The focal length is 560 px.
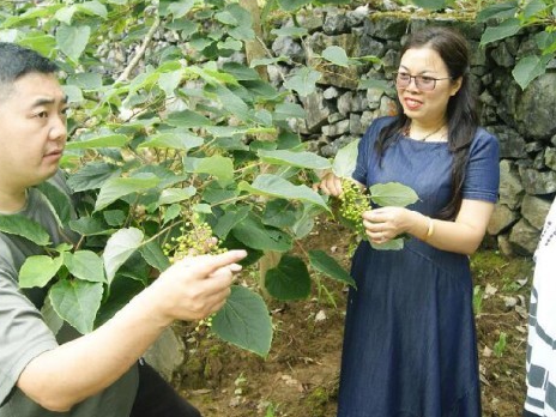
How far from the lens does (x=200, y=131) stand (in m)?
1.71

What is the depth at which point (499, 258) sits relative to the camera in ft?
11.7

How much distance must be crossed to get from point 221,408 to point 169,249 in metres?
1.78

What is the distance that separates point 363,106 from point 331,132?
1.32ft

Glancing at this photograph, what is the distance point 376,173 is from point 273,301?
1.70m

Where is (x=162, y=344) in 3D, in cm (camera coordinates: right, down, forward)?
(-58, 69, 286)

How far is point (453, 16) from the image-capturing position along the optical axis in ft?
11.1

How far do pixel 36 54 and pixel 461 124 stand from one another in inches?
50.2

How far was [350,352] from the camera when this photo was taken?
1.97 meters

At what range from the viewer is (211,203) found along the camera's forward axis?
1.17 meters

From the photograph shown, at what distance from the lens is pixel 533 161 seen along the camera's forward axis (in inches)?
128

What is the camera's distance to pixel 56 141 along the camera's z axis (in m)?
1.18

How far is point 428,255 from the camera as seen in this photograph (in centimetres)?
182

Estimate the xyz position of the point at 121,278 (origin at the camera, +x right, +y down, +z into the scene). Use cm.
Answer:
(-34, 15, 123)

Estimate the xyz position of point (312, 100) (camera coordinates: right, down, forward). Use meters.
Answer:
(0.27, -0.86, 4.42)

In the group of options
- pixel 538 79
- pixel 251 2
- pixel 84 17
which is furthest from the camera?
pixel 538 79

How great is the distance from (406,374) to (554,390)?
499 mm

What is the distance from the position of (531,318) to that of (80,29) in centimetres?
154

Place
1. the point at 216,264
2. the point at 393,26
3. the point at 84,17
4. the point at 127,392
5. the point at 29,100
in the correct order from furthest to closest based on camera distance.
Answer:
the point at 393,26
the point at 84,17
the point at 127,392
the point at 29,100
the point at 216,264

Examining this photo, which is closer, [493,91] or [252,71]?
[252,71]

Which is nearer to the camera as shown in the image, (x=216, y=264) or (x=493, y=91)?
(x=216, y=264)

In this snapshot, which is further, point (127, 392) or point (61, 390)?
point (127, 392)

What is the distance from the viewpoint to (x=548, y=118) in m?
3.08
